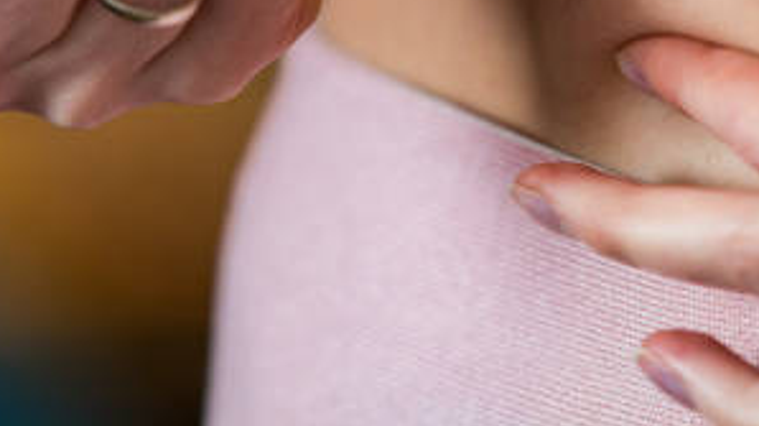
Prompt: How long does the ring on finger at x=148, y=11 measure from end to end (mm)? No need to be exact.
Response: 17 mm

